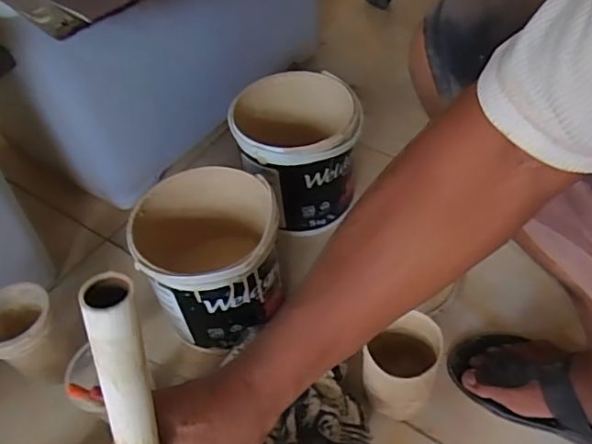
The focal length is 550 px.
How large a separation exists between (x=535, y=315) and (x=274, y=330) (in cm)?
51.2

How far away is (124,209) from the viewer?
36.40 inches

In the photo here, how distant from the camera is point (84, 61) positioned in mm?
815

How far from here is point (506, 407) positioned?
0.651 meters

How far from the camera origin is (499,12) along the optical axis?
16.81 inches

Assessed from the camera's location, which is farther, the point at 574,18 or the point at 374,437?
the point at 374,437

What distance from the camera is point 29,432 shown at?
683 mm

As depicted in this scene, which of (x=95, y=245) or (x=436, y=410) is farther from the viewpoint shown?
(x=95, y=245)

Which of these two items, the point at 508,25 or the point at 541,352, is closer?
the point at 508,25

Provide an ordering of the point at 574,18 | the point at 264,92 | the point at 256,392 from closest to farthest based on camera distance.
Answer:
the point at 574,18 < the point at 256,392 < the point at 264,92

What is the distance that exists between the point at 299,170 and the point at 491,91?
44.5cm

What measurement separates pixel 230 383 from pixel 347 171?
0.501 m

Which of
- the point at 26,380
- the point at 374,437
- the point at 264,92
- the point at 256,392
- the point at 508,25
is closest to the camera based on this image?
the point at 256,392

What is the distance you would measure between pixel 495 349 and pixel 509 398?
73mm

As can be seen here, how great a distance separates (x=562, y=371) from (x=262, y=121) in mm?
540

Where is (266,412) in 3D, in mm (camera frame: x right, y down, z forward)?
(-19, 121, 350)

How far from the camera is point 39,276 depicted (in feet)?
2.498

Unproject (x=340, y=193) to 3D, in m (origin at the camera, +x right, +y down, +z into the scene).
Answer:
(0.066, -0.043, 0.823)

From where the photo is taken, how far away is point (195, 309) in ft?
2.176

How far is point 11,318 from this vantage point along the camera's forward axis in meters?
0.678

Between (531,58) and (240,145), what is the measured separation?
498 mm

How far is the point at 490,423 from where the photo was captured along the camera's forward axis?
0.670 meters

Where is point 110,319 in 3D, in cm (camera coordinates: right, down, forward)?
(-7.5, 4.0, 22.3)
